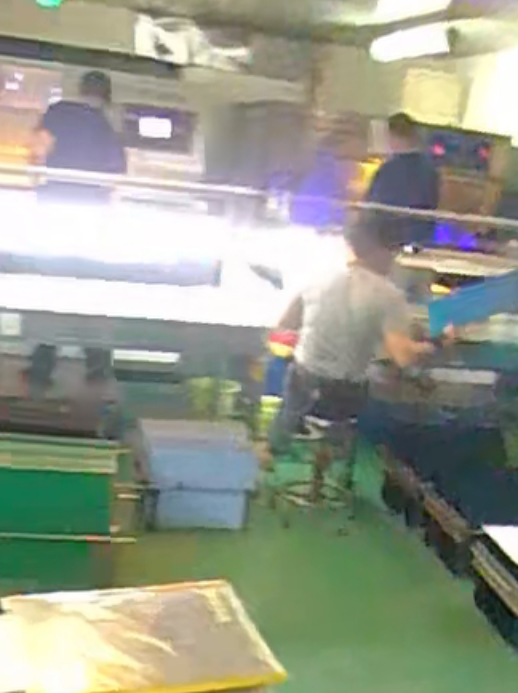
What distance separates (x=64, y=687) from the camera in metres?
1.36

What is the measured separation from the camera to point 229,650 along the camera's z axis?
1.48m

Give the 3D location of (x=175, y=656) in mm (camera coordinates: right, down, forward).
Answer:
(-134, 496, 1454)

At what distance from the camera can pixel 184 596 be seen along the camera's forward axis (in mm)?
1667

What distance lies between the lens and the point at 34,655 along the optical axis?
1414 millimetres

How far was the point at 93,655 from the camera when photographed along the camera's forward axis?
1.44 m

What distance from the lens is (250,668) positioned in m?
1.44

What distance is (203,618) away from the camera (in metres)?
1.59

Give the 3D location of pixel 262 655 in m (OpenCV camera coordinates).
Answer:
(0.006, 0.502, 1.478)

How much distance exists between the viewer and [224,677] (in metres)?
1.41

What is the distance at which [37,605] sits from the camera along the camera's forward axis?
154.6cm

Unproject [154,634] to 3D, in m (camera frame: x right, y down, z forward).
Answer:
(-0.175, 0.480, 1.522)
